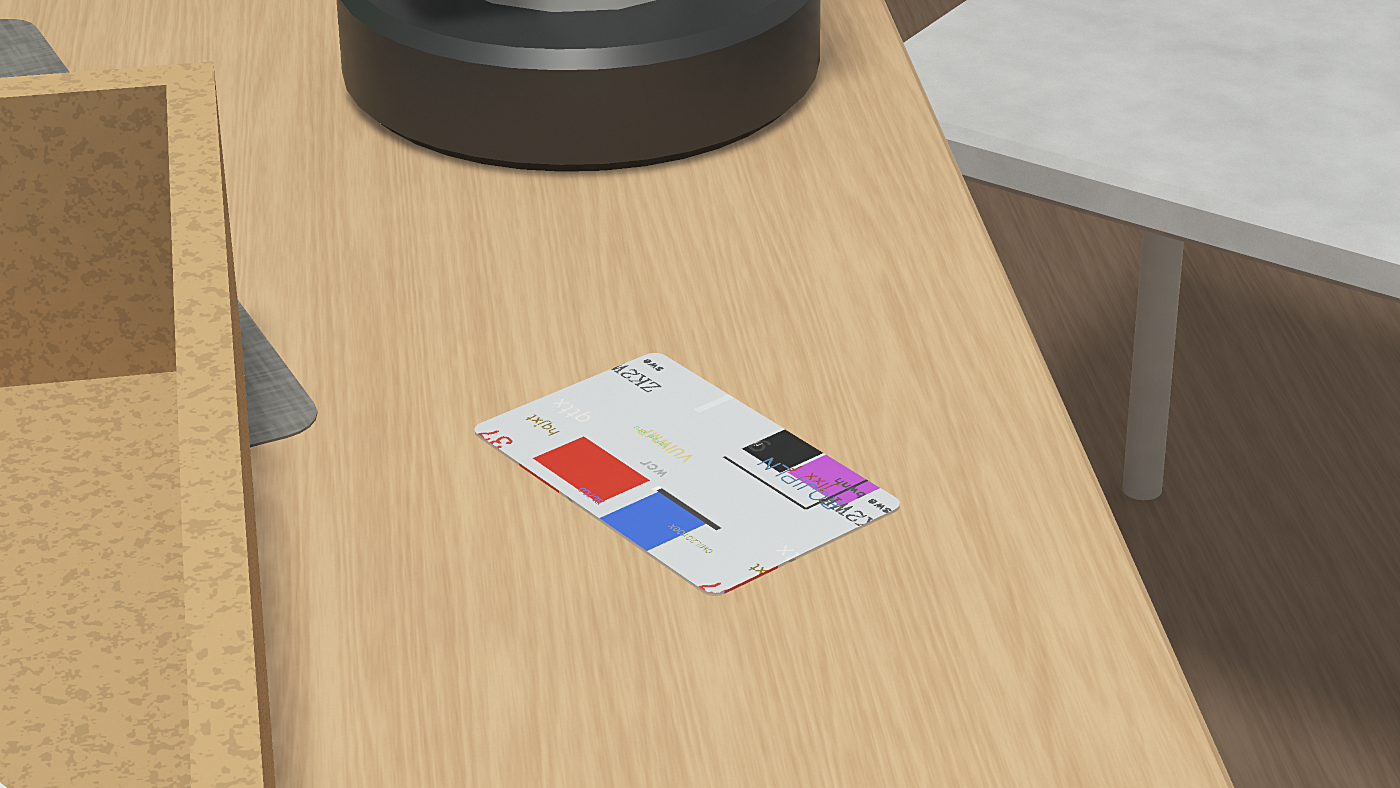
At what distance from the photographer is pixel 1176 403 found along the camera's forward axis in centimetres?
218.0

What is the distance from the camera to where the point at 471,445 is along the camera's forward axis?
65.0 centimetres

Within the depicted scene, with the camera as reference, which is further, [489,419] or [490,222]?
[490,222]

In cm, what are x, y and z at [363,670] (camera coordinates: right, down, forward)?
(-6.7, 5.5, 57.8)

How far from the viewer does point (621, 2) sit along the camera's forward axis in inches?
30.29

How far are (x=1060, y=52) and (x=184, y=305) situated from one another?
1.120 m

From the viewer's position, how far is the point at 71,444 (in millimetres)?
645

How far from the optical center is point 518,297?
2.323 feet

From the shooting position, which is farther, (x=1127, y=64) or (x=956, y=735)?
(x=1127, y=64)

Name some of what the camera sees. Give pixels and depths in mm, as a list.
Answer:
- card (687, 472): 638 mm

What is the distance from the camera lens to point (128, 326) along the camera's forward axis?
66.4 centimetres

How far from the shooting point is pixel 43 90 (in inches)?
24.94

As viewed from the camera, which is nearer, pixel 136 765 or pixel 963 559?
pixel 136 765

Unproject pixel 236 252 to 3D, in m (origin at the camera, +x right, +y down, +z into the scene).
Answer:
(-0.116, -0.035, 0.729)

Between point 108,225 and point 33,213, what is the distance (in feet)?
0.054

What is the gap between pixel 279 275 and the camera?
0.719 meters

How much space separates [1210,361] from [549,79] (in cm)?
154.6

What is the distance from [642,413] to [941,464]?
2.73 inches
